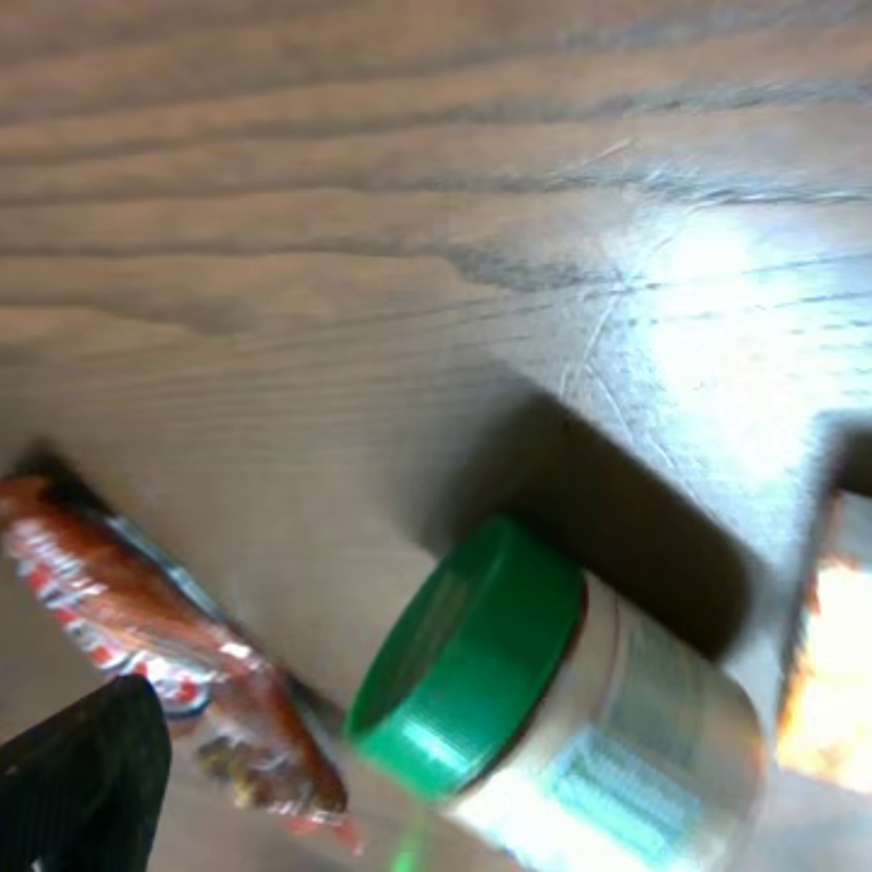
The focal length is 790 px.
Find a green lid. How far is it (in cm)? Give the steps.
Position in the image: (456, 681)
Endpoints: (389, 774), (546, 547)
Size in the image = sqrt((546 - 389)^2 + (774 - 547)^2) = 276 px
True size: about 6.1 cm
Distance = focal length * true size / size in the image = 790 * 6.1 / 276 = 17.5 cm
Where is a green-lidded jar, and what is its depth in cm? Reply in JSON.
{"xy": [541, 713], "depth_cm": 16.3}
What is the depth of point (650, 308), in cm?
16.5
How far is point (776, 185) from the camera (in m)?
0.14
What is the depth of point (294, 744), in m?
0.29
